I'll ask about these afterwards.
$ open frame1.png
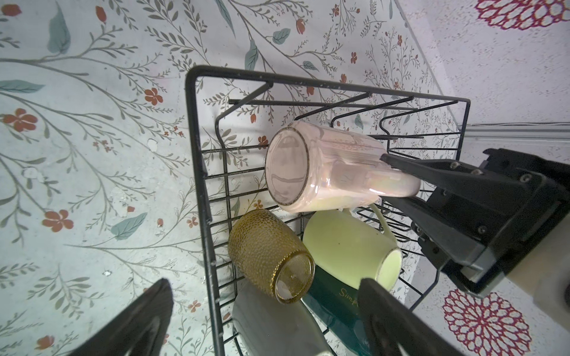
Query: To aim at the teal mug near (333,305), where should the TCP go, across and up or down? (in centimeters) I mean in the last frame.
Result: right by 9 centimeters, down by 19 centimeters
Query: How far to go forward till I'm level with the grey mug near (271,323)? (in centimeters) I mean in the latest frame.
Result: 6 centimeters
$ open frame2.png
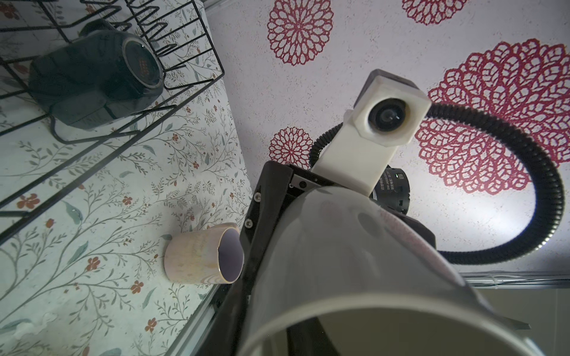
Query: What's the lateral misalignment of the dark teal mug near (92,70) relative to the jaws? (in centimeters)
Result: left by 17 centimeters
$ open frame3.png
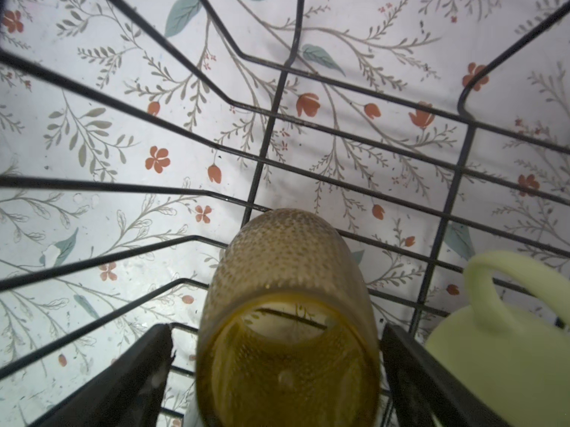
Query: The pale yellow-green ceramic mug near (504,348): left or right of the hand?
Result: right
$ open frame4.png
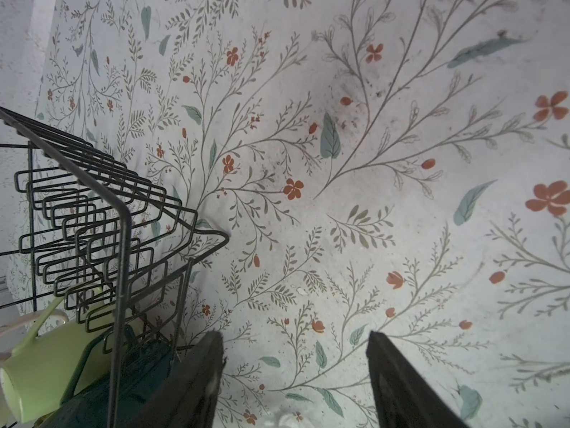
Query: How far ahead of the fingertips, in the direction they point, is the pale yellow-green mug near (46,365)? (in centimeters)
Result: 9 centimeters
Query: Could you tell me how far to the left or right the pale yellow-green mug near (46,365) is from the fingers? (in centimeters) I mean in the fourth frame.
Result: left by 25 centimeters
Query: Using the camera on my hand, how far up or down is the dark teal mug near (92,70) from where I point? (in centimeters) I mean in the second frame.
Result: up by 9 centimeters
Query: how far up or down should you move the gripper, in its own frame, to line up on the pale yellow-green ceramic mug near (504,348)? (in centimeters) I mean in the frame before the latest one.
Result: down by 2 centimeters
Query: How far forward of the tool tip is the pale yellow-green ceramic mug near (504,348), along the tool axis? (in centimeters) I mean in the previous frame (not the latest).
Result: 1 centimeter
